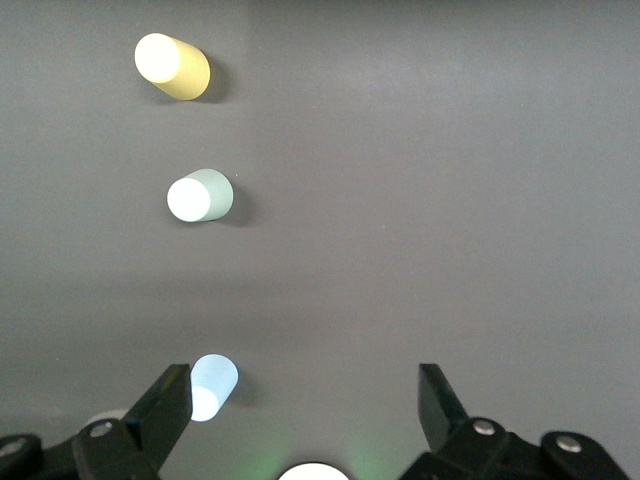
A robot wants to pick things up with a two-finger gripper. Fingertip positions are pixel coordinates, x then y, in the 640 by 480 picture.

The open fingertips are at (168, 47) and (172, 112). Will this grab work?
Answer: No

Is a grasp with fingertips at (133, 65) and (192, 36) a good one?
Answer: Yes

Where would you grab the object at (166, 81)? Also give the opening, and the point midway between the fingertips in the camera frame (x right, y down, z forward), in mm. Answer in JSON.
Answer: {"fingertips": [[158, 95], [185, 35]], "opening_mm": 83, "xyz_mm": [-190, -222, 485]}

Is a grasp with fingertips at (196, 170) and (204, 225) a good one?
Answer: Yes

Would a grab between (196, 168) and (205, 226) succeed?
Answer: Yes

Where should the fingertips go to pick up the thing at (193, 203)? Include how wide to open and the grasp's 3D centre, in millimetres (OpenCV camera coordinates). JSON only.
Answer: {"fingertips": [[189, 168], [210, 226]], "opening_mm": 80, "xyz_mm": [-163, -58, 514]}

